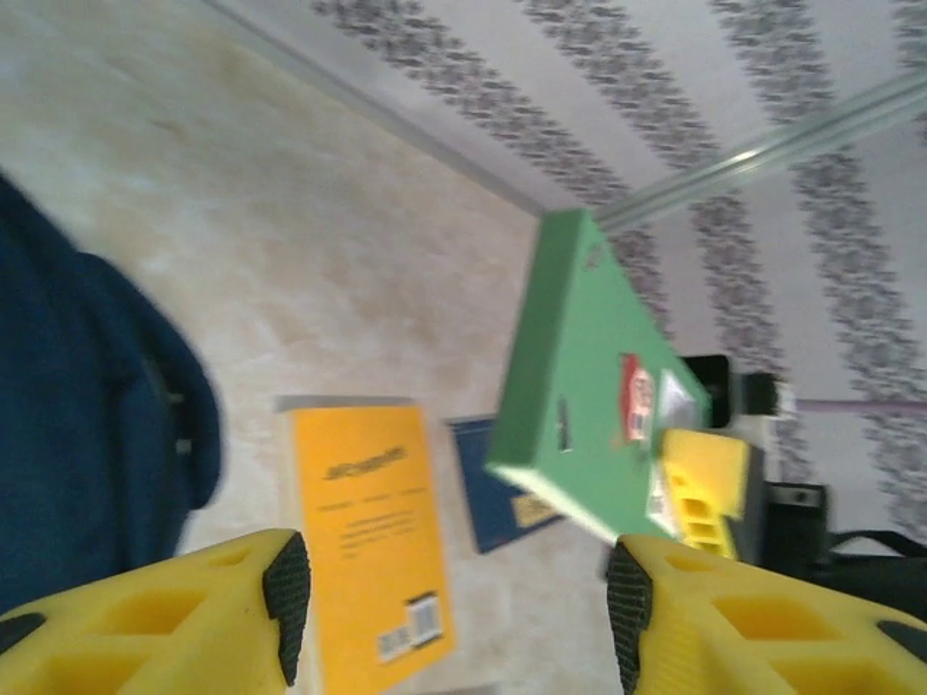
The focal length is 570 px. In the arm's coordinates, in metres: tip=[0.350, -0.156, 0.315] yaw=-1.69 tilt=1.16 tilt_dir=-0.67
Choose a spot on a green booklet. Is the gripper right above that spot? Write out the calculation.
Green booklet: pixel (587, 377)
Going straight down, the gripper lands at: (27, 589)
Gap right in the image ≈ 0.078 m
Gap up in the image ≈ 0.062 m
Image right, in the arm's axes = (cos(yaw), sin(yaw)) = (cos(-1.69), sin(-1.69)) = (-0.119, -0.993)
Image up, in the arm's axes = (-sin(yaw), cos(yaw)) = (0.993, -0.119)
Move = gap right × image right + gap up × image up = 0.078 × (-0.119, -0.993) + 0.062 × (0.993, -0.119) = (0.052, -0.085) m
Goal = tip + move = (0.350, -0.156) + (0.052, -0.085) = (0.402, -0.241) m
Distance to move = √(0.052² + (-0.085)²) = 0.100 m
Lined up (within 0.02 m)? 0.100 ≥ 0.02, so no
